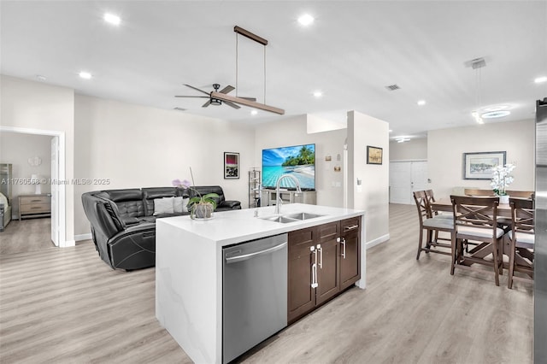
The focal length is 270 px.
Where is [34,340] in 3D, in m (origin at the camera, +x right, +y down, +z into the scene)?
(-1.85, 1.22, 2.05)

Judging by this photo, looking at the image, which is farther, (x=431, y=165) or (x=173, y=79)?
(x=431, y=165)

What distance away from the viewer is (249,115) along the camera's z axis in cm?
666

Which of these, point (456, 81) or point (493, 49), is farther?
point (456, 81)

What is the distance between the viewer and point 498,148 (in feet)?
23.7

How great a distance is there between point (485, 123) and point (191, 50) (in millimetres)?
8035

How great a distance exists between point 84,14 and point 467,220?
469 centimetres

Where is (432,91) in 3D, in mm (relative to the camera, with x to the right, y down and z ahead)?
(2773, -1577, 4648)

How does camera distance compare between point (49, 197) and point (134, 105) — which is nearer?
point (134, 105)

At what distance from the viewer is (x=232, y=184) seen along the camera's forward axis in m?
7.59

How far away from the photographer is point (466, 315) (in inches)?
95.7

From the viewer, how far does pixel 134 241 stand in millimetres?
3482

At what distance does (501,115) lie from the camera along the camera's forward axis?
530 centimetres

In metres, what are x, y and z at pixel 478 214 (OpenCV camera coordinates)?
(2.44, 0.38, 3.17)

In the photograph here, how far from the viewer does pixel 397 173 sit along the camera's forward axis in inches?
441

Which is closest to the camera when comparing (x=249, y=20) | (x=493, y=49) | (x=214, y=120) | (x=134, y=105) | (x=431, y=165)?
(x=249, y=20)

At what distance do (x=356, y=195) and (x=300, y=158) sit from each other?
249 centimetres

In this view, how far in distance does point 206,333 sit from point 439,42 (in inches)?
142

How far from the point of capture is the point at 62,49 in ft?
10.4

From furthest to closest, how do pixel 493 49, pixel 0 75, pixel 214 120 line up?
pixel 214 120 → pixel 0 75 → pixel 493 49

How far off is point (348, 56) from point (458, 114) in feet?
15.4

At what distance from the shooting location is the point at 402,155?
11.0m

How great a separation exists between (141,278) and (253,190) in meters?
4.78
